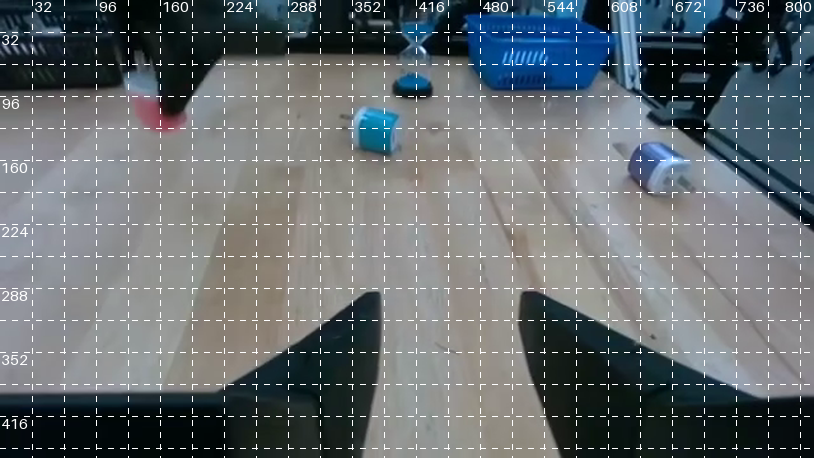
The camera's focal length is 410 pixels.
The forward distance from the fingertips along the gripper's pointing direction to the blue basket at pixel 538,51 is 393 mm.
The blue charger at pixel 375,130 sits 252 mm from the gripper's fingertips.
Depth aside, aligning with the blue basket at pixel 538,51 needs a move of 129 mm right and 90 mm up.
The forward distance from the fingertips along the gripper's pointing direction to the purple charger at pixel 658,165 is 214 mm.
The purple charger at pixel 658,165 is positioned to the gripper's right.
